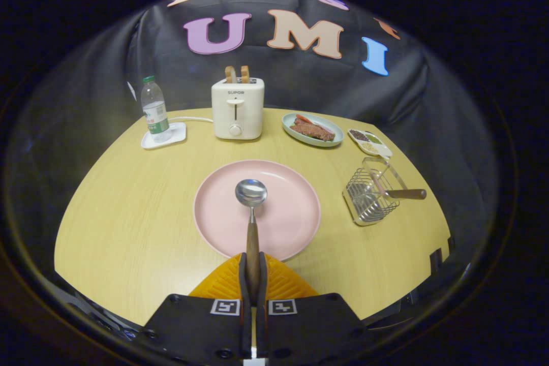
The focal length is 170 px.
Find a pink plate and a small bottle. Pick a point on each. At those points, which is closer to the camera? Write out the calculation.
Pink plate: pixel (286, 215), depth ≈ 27.0 cm
Small bottle: pixel (153, 105), depth ≈ 31.0 cm
Depths: 27.0 < 31.0
Answer: pink plate
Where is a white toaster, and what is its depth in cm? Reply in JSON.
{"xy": [237, 97], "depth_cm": 31.1}
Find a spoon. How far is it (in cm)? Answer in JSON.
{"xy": [250, 191], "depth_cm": 22.4}
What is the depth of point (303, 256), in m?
0.226
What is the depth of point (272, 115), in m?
0.571
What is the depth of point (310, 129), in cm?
43.0
